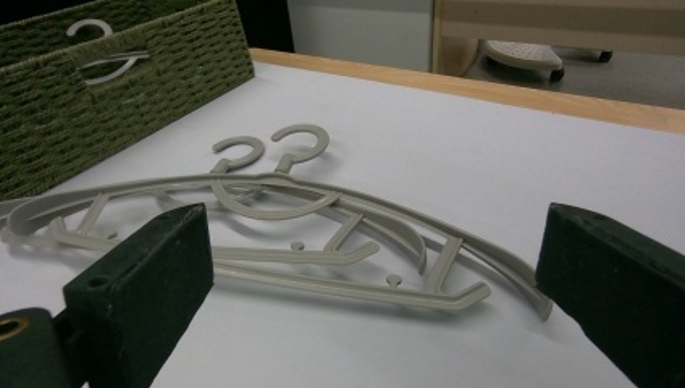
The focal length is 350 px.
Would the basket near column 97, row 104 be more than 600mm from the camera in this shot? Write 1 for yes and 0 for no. 0
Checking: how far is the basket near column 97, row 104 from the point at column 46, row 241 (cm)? 17.3cm
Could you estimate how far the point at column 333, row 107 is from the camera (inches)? 17.8in
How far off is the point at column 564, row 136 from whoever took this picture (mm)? 350mm
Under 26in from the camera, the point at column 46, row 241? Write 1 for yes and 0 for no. 1
